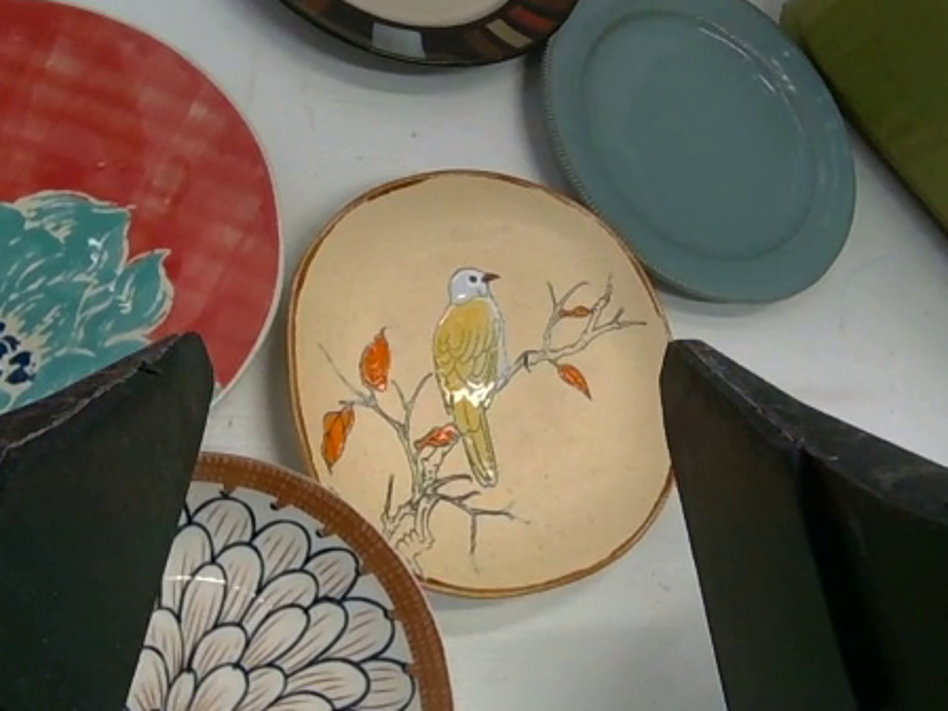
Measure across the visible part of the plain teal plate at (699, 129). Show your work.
Real size ≈ 21.1 cm
Edge pixels: (577, 8), (828, 267)
Apparent size = √((828 - 577)² + (267 - 8)²) = 361 px
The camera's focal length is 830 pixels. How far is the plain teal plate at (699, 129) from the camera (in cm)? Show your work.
Distance from the camera = focal length × real size / apparent size = 830 × 21.1 / 361 = 48.5 cm
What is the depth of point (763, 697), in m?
0.100
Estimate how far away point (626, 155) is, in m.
0.470
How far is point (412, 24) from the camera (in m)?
0.438
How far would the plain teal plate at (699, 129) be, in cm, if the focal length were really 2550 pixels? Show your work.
Distance from the camera = focal length × real size / apparent size = 2550 × 21.1 / 361 = 149.0 cm
